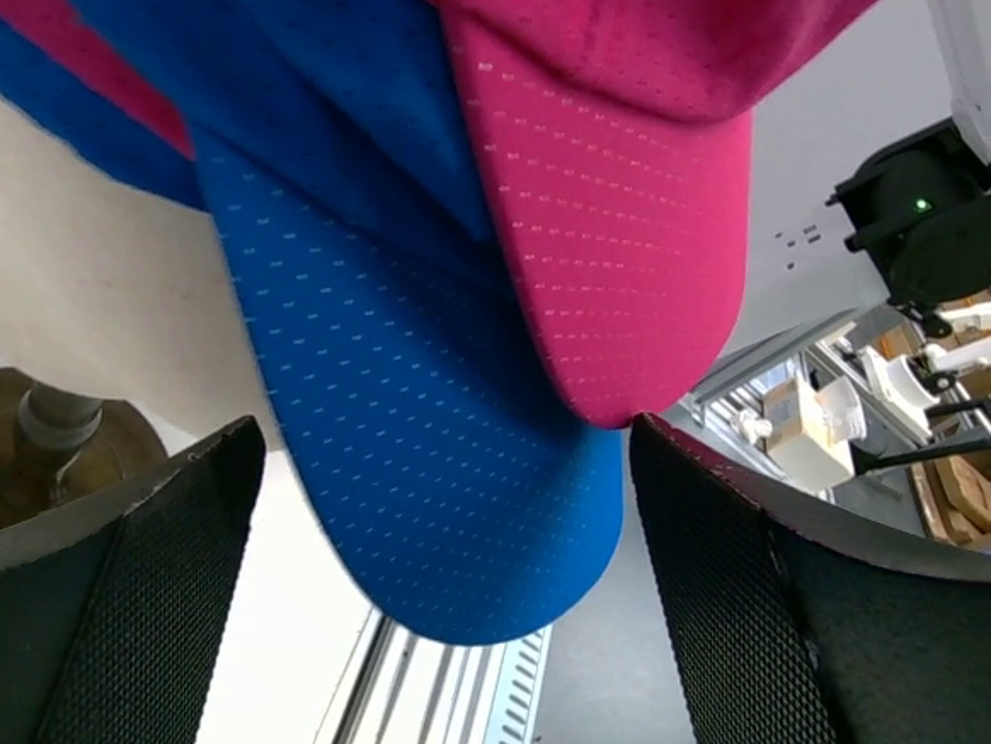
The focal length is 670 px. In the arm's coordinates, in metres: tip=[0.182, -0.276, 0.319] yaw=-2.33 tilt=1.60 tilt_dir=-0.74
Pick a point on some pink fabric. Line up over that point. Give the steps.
Pink fabric: pixel (618, 55)
Going straight down, the gripper lands at: (443, 428)
Gap right in the image: about -0.022 m, ignoring height (the point only appears right of the landing spot because of the viewpoint)
Gap up in the image: about 0.011 m
Image right, in the arm's axes = (cos(yaw), sin(yaw)) = (cos(-2.33), sin(-2.33)) = (-0.688, -0.725)
Image up, in the arm's axes = (-sin(yaw), cos(yaw)) = (0.725, -0.688)
Move = gap right * image right + gap up * image up = -0.022 * (-0.688, -0.725) + 0.011 * (0.725, -0.688) = (0.023, 0.008) m
New position = tip + move = (0.182, -0.276) + (0.023, 0.008) = (0.205, -0.268) m
Distance to move = sqrt(0.023^2 + 0.008^2) = 0.024 m
Lined up before moving (within 0.02 m)? 0.024 >= 0.02, so no
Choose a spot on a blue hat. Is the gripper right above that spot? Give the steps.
Blue hat: pixel (467, 501)
Going straight down, the gripper lands at: (443, 428)
Gap right in the image: about 0.004 m
Gap up in the image: about -0.020 m
Image right, in the arm's axes = (cos(yaw), sin(yaw)) = (cos(-2.33), sin(-2.33)) = (-0.688, -0.725)
Image up, in the arm's axes = (-sin(yaw), cos(yaw)) = (0.725, -0.688)
Move = gap right * image right + gap up * image up = 0.004 * (-0.688, -0.725) + (-0.020) * (0.725, -0.688) = (-0.017, 0.011) m
New position = tip + move = (0.182, -0.276) + (-0.017, 0.011) = (0.165, -0.265) m
Distance to move = sqrt((-0.017)^2 + 0.011^2) = 0.02025 m
Lined up (within 0.02 m)? 0.02025 >= 0.02, so no
